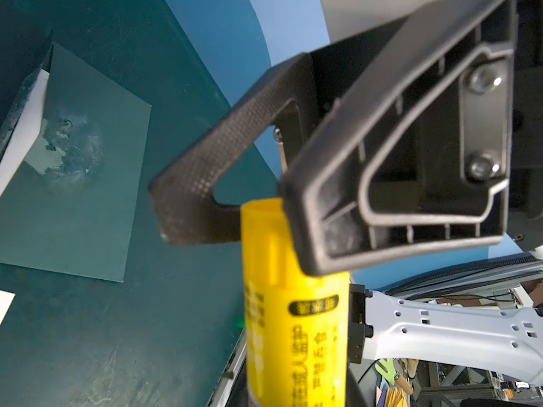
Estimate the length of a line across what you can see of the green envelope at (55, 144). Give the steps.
Actual size ≈ 20.7 cm
Opposite edges: (34, 268), (72, 53)
Apparent size = sqrt((72 - 34)^2 + (268 - 53)^2) = 218 px
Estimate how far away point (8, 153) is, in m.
0.23
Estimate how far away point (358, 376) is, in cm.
55.2
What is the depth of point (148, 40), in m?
0.39
